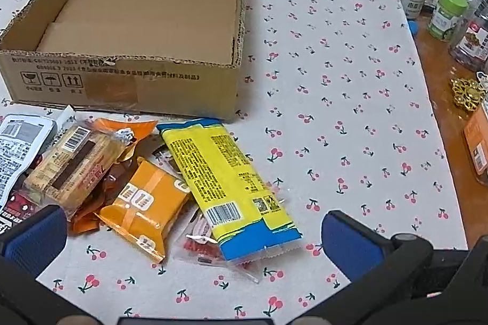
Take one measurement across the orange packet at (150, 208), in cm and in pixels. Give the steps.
Real span ≈ 6.7 cm
Opposite edges: (128, 240), (174, 176)
Apparent span = √((174 − 128)² + (240 − 176)²) = 79 px
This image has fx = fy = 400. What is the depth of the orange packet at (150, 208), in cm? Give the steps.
Depth = focal length × real span ÷ apparent span = 400 × 6.7 ÷ 79 = 33.9 cm
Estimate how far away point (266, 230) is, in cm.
29.1
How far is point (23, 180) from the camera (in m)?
0.34
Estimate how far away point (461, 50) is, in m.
0.50
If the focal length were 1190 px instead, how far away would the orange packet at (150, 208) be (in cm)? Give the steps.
Depth = focal length × real span ÷ apparent span = 1190 × 6.7 ÷ 79 = 100.9 cm
